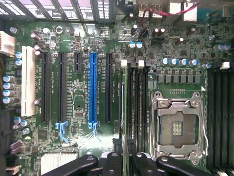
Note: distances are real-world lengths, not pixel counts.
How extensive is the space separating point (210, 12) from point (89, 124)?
22.3 centimetres

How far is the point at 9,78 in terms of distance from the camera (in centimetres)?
18.2

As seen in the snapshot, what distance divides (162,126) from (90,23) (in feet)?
0.562

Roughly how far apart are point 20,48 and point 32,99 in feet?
0.233

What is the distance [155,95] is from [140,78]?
32mm

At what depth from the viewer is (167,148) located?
0.196m

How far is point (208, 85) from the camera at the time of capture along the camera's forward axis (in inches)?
8.06

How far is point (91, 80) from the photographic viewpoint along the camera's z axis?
0.612ft

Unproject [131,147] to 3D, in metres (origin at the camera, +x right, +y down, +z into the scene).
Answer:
(0.012, 0.047, 0.117)

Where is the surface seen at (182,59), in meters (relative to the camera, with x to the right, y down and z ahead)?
(0.091, -0.042, 0.199)

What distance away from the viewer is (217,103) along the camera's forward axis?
20.3 cm

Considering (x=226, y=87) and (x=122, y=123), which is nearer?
(x=122, y=123)

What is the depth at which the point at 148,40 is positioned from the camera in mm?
201

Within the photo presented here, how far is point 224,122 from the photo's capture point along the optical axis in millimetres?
204

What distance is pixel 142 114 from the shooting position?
0.648ft

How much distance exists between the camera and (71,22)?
193 millimetres

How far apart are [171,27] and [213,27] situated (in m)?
0.063

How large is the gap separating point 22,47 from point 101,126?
5.50 inches

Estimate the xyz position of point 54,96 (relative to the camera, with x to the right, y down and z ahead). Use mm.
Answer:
(-83, 10, 192)
